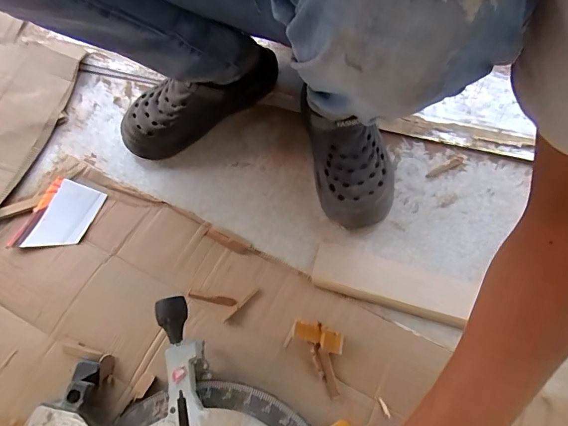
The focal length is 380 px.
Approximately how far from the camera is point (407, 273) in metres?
0.594

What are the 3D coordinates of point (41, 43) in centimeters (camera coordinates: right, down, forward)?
(-45.9, -32.1, 72.5)

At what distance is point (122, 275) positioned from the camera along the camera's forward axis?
0.583 m

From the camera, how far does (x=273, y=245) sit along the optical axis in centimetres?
60.8

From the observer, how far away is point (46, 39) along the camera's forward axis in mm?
747

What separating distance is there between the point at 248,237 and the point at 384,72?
419 millimetres

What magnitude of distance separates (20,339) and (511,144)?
2.716 ft

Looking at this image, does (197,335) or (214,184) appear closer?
(197,335)

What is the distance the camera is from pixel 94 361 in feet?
1.758

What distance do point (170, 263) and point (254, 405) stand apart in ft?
0.806

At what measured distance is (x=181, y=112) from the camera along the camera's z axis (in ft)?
2.052

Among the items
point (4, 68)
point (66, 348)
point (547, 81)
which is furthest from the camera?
point (4, 68)

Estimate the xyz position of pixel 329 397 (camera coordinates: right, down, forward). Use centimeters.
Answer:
(6.0, 24.5, 50.8)

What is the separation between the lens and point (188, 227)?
2.031 ft

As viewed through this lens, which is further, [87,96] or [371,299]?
[87,96]

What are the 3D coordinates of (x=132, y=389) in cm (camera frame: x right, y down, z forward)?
(-20.6, 24.1, 52.2)

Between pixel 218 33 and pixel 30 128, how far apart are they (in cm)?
39.1

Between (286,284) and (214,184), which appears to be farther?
(214,184)

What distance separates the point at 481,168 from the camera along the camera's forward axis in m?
0.659

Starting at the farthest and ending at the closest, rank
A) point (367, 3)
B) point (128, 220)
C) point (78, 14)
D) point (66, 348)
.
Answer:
point (128, 220)
point (66, 348)
point (78, 14)
point (367, 3)

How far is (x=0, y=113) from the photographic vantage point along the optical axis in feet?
2.210

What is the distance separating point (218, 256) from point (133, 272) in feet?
0.427

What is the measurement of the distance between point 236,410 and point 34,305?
1.134 feet
